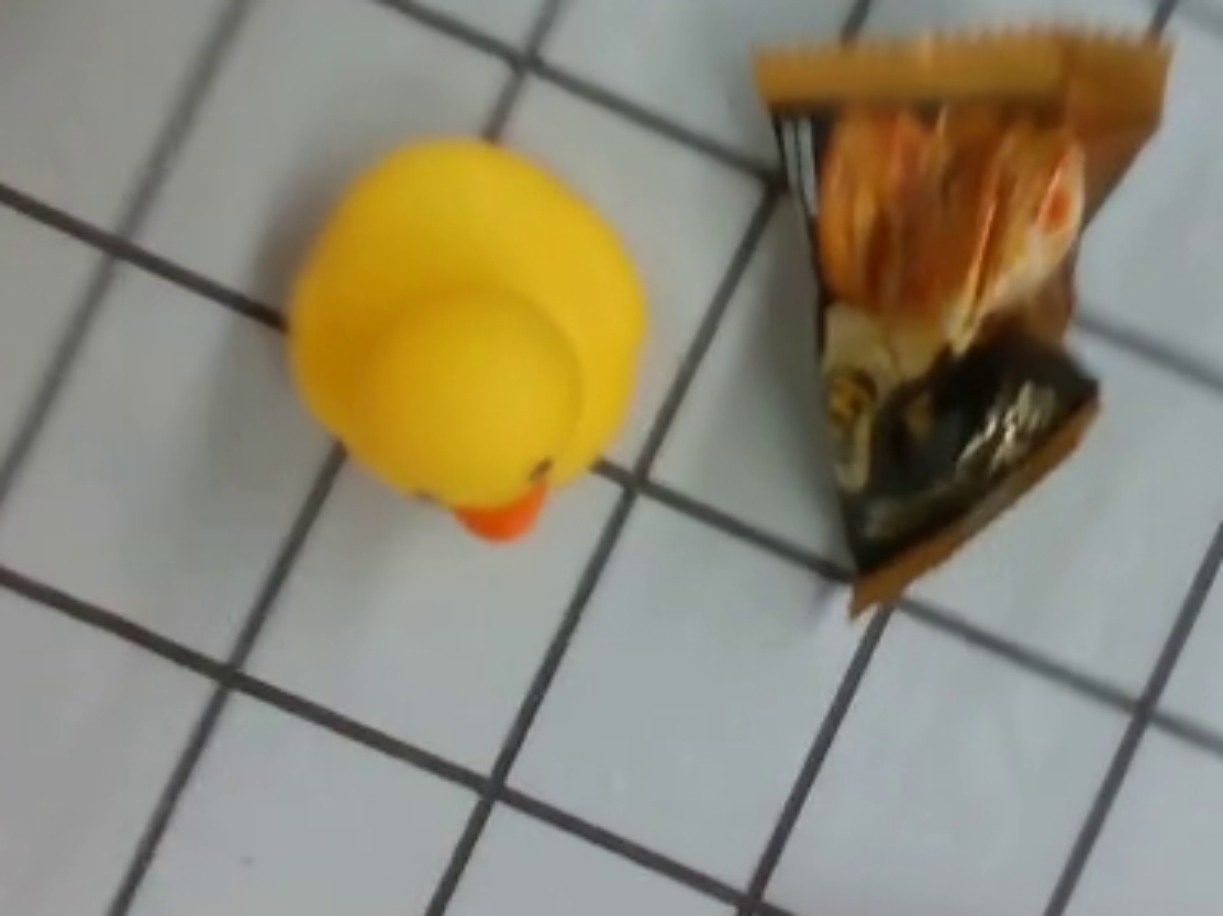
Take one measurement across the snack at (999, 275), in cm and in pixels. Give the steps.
Actual size ≈ 6.1 cm
Edge pixels: (956, 35), (1037, 479)
Apparent size = sqrt((1037 - 956)^2 + (479 - 35)^2) = 451 px
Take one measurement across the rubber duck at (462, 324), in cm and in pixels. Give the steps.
Actual size ≈ 4.9 cm
Edge pixels: (323, 231), (619, 429)
Apparent size = sqrt((619 - 323)^2 + (429 - 231)^2) = 356 px
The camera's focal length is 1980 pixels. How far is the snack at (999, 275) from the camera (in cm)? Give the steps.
Distance = focal length * actual size / apparent size = 1980 * 6.1 / 451 = 26.8 cm
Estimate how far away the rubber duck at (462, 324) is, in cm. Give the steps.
Distance = focal length * actual size / apparent size = 1980 * 4.9 / 356 = 27.3 cm
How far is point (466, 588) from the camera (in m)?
0.296
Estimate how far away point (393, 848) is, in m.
0.296
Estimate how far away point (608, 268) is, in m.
0.282
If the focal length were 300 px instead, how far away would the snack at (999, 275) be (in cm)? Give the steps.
Distance = focal length * actual size / apparent size = 300 * 6.1 / 451 = 4.1 cm
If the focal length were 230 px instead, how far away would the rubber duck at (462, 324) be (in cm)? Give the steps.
Distance = focal length * actual size / apparent size = 230 * 4.9 / 356 = 3.2 cm
